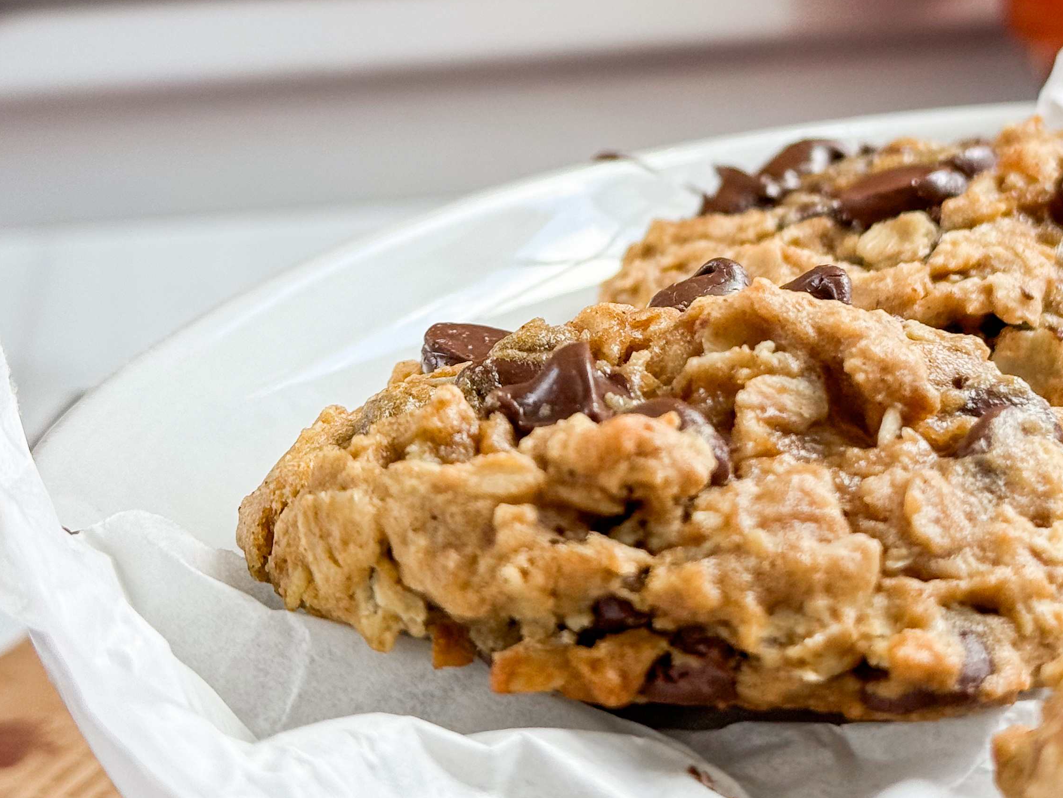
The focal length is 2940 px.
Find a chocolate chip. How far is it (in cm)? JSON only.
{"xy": [896, 193], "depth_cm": 28.7}
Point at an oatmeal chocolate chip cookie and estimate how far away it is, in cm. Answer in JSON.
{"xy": [716, 513], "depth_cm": 22.9}
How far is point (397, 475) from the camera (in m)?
0.231
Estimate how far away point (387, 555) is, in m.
0.232
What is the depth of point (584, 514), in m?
0.230
